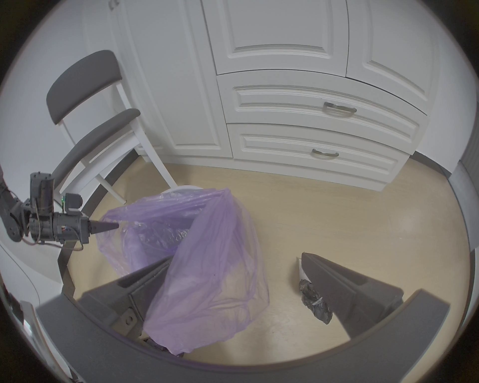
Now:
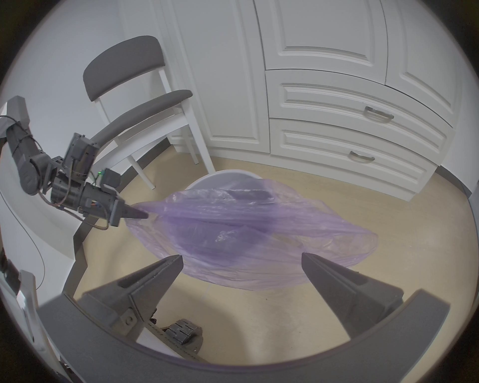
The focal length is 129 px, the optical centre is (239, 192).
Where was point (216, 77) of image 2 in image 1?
[171, 86]
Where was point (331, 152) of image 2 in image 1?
[293, 152]
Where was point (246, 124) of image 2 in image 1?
[205, 131]
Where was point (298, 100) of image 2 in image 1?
[252, 103]
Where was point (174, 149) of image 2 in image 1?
[142, 160]
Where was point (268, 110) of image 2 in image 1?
[224, 115]
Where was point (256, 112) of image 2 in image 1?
[213, 118]
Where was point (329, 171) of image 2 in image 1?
[294, 170]
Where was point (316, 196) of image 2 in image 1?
[282, 197]
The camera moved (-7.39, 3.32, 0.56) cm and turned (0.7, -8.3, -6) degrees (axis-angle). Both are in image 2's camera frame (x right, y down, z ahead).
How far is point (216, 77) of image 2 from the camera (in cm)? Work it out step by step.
Same point in image 1: (171, 86)
Lens distortion: too large to triangulate
Estimated depth: about 42.0 cm
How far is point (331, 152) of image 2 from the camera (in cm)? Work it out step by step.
Same point in image 1: (293, 152)
Lens distortion: too large to triangulate
Estimated depth: about 45.0 cm
